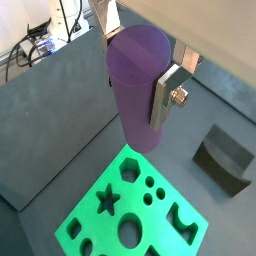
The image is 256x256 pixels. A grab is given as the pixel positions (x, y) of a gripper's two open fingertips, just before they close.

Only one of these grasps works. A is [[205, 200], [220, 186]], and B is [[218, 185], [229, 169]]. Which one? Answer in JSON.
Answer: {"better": "B", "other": "misses"}

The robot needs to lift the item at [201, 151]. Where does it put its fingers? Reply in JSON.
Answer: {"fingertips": [[192, 157], [222, 161]]}

